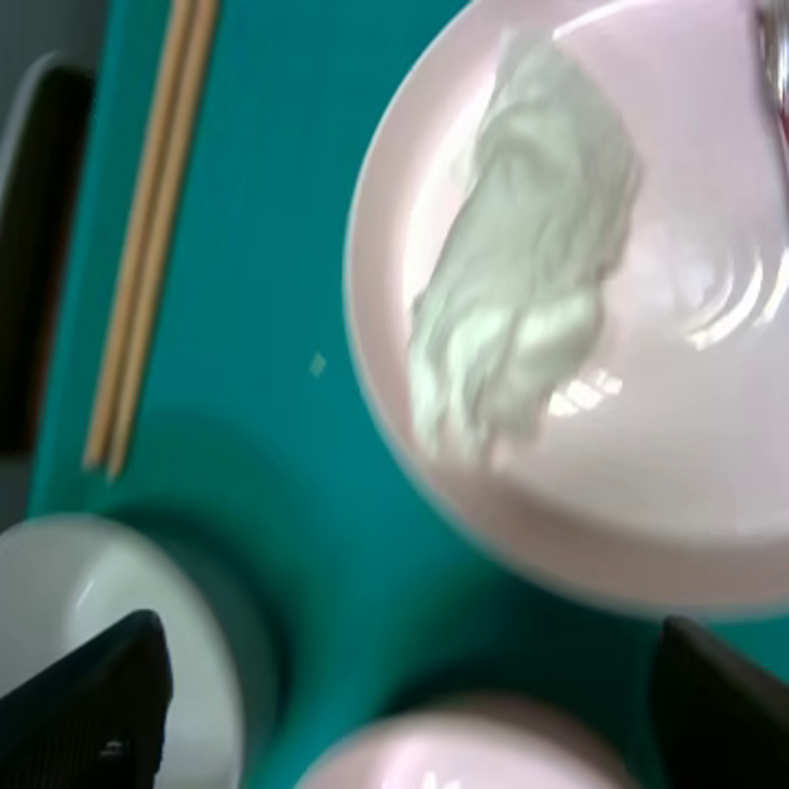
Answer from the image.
With respect to the gripper tips, the lateral displacement of the large white plate located at x=671, y=505 is 7.6 centimetres to the right.
Measured along the approach axis, the fingertips are short of the large white plate located at x=671, y=505 by 10.0 centimetres.
